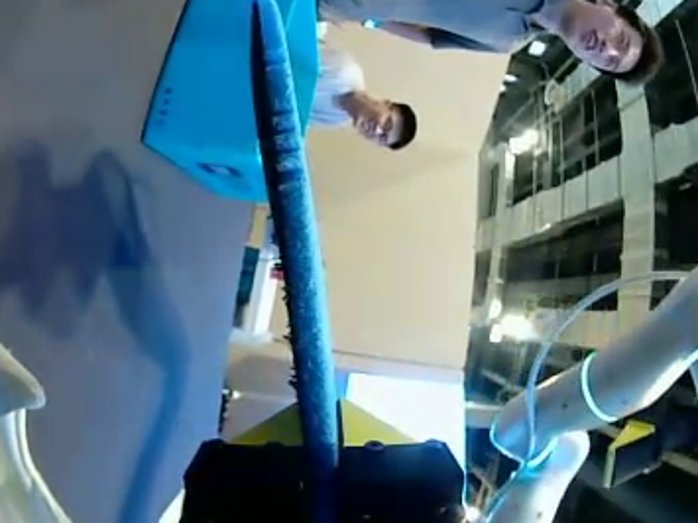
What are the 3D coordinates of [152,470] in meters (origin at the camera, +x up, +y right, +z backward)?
(-0.367, -0.333, -0.595)

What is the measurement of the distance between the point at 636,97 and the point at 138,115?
16.714 ft

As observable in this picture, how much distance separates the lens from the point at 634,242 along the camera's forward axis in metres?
3.679

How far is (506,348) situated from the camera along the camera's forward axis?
5.683 m

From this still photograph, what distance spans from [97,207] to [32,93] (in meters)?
0.152

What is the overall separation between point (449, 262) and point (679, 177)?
9.337ft

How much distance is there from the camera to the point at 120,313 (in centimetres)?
44.2

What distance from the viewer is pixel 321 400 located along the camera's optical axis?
0.235 ft

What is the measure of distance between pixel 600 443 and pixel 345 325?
3513 millimetres

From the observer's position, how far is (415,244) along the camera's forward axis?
258.8cm

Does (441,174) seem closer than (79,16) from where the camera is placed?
No

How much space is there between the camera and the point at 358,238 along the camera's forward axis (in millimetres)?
2544

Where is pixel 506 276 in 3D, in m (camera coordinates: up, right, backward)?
(-0.240, 2.389, -6.010)

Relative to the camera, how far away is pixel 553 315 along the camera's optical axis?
5.094 m

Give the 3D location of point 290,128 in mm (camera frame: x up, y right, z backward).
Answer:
(24, -11, -72)

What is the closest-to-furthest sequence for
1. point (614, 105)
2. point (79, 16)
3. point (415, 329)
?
1. point (79, 16)
2. point (415, 329)
3. point (614, 105)

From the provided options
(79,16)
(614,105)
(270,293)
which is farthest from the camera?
(614,105)

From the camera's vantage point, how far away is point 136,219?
446 millimetres

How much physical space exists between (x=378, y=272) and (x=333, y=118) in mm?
1059

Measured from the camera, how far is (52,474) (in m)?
0.300

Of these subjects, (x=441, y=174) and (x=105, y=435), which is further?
(x=441, y=174)

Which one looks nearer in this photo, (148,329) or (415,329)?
(148,329)

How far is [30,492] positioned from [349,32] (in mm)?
2528
